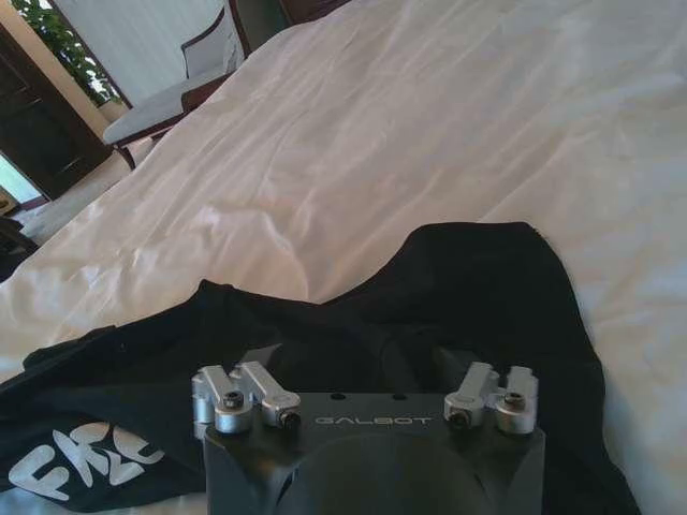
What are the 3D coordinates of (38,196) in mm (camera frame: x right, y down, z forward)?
(-3027, -642, 4196)

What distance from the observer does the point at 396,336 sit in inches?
9.29

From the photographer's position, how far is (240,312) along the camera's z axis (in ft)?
1.014

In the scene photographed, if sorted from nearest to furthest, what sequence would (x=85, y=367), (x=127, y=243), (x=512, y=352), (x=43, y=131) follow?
1. (x=512, y=352)
2. (x=85, y=367)
3. (x=127, y=243)
4. (x=43, y=131)

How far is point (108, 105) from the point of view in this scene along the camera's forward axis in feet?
15.144

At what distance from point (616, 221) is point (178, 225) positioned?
0.505 m

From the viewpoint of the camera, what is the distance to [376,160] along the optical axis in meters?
0.472

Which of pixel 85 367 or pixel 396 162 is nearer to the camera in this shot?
pixel 85 367

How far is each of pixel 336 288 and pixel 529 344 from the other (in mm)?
158

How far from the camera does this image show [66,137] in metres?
4.315

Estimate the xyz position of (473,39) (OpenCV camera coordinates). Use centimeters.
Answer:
(19.6, -32.2, 60.7)

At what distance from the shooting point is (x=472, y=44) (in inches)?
23.34

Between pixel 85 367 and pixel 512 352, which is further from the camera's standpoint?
pixel 85 367

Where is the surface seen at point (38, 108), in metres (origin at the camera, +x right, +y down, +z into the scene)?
(-2.968, -1.499, 4.113)

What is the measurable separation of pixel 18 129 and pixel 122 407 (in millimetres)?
4922

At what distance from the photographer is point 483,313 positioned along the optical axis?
0.843 feet

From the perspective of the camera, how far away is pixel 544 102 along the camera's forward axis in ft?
1.387

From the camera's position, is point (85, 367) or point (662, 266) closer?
point (662, 266)

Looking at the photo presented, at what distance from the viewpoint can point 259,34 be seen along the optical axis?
2789 millimetres

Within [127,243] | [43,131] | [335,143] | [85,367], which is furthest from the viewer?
[43,131]

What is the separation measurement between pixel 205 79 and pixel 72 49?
2.149 metres

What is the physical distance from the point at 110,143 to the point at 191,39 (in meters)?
1.111

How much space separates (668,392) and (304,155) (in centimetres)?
46.2
